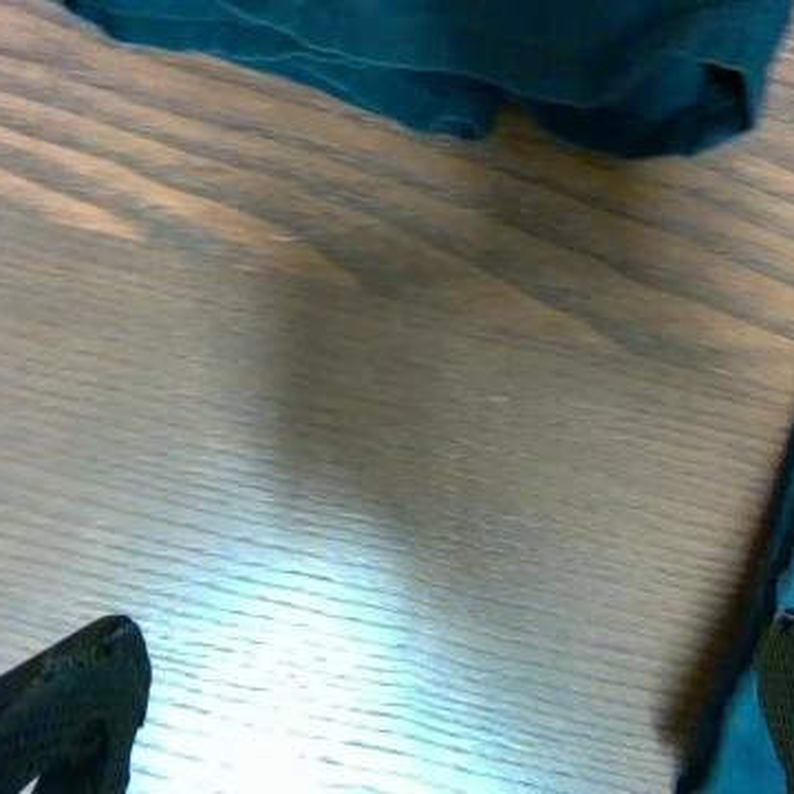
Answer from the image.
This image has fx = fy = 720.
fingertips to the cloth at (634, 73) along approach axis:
11.8 centimeters
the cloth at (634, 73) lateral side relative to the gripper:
right
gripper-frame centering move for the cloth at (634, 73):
right by 4.4 centimeters / up by 6.7 centimeters
